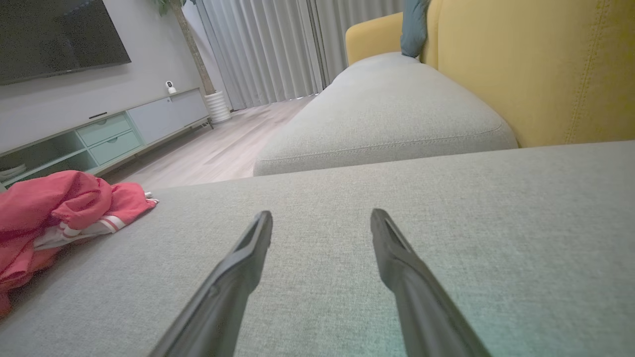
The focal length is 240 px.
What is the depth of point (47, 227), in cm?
26.0
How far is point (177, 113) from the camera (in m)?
2.489
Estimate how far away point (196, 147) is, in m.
2.378
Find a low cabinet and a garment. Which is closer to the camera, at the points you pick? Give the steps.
Low cabinet: at (99, 134), depth ≈ 180.8 cm
Garment: at (54, 212), depth ≈ 25.7 cm
Depths: 25.7 < 180.8
Closer to the camera: garment
